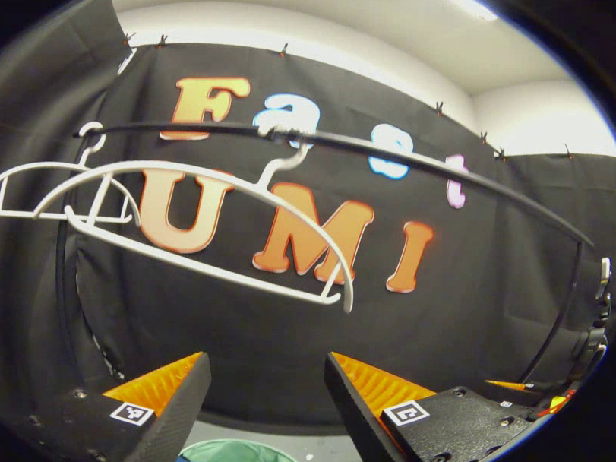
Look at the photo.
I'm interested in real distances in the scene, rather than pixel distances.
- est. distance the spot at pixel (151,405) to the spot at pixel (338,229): 75cm.
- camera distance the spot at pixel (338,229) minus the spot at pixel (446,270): -19cm.
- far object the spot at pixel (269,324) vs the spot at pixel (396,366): The spot at pixel (396,366).
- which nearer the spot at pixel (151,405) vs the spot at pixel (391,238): The spot at pixel (151,405).
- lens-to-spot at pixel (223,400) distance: 78cm.
